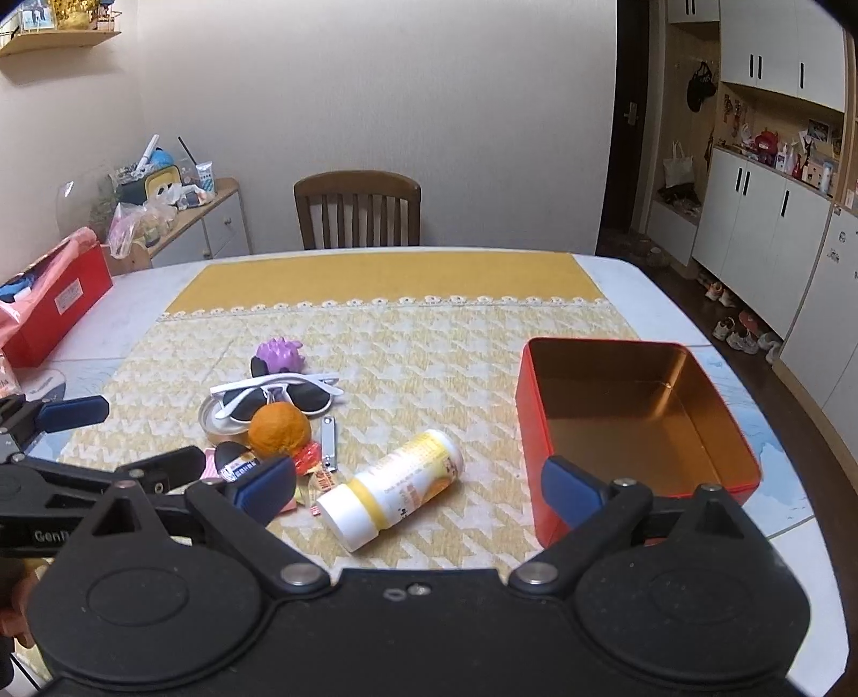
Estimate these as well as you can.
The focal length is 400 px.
(1) Does the bottle at pixel (406, 477) surpass 0.7 inches in width?
Solution: yep
(2) If I drew a straight line from the red box at pixel (84, 281) to the bottle at pixel (406, 477), how long would it be?
Solution: 29.8 inches
(3) What's farther from the viewpoint: the red box at pixel (84, 281) or the bottle at pixel (406, 477)?
Solution: the red box
